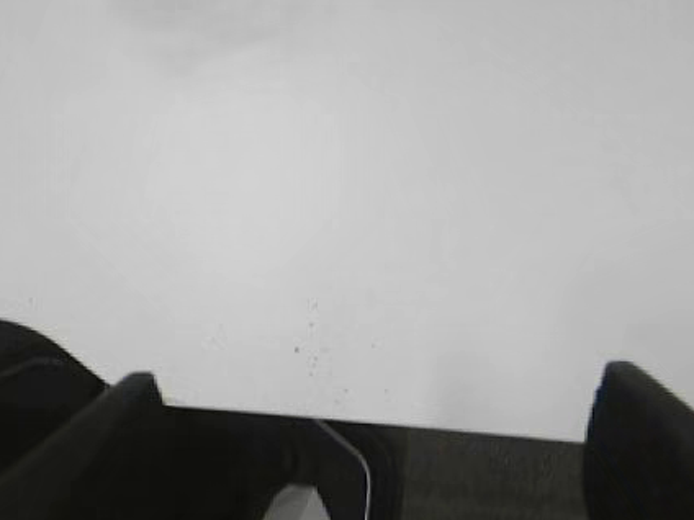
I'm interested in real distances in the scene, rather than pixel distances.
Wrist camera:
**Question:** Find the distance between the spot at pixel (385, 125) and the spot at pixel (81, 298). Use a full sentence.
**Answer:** The direct distance between the spot at pixel (385, 125) and the spot at pixel (81, 298) works out to 4.6 inches.

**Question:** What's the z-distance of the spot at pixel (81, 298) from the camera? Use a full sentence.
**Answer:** Relative to the camera, the spot at pixel (81, 298) sits at a depth of 10.9 inches.

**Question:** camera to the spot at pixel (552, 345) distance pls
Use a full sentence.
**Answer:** Seen from the camera, the spot at pixel (552, 345) lies at a depth of 10.2 inches.

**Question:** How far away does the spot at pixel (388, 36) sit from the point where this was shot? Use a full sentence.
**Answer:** From the lens, the spot at pixel (388, 36) is about 10.5 inches away.

